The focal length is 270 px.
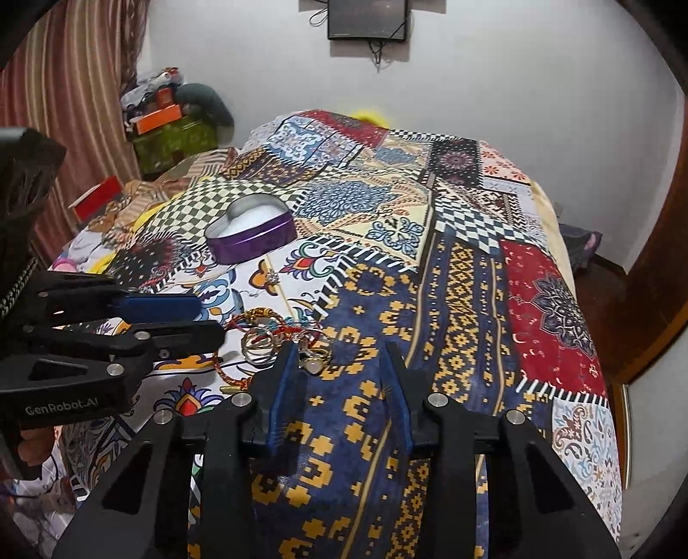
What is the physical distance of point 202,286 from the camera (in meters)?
0.203

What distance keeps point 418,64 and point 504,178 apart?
0.937 m

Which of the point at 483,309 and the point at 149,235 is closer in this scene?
the point at 483,309

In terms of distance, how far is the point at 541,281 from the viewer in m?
0.224

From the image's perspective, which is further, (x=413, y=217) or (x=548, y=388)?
(x=413, y=217)

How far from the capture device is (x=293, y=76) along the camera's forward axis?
1157 mm

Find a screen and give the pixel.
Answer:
[368, 19]

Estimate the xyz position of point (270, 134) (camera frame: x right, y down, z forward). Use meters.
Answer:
(-0.161, -0.376, 0.576)

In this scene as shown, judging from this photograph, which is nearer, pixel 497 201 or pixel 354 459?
pixel 354 459

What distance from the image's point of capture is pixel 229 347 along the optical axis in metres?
0.152

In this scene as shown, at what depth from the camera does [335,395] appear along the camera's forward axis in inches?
4.79

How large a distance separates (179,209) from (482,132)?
1414 mm

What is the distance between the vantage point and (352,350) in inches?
5.97

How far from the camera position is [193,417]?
7.0 cm

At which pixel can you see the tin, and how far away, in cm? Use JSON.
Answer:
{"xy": [252, 232], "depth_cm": 25.5}

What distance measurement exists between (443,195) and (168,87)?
1616 millimetres

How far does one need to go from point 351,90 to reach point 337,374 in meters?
1.490

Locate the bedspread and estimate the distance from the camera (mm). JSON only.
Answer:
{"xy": [465, 275], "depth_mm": 231}

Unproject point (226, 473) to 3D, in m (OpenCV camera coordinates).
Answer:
(-0.026, 0.045, 0.048)

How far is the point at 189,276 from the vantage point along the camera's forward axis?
0.256m
